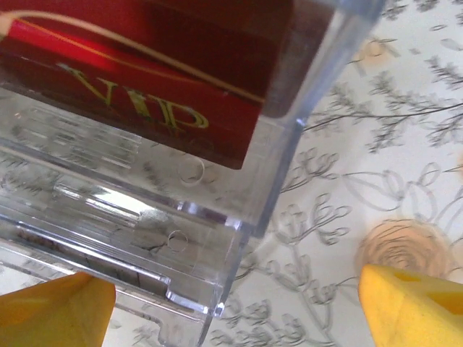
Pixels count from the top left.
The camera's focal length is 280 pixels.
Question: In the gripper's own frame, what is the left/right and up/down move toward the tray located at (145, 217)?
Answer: About 0.039 m to the left and 0.004 m up.

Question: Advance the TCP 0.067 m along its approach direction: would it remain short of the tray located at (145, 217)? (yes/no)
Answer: no

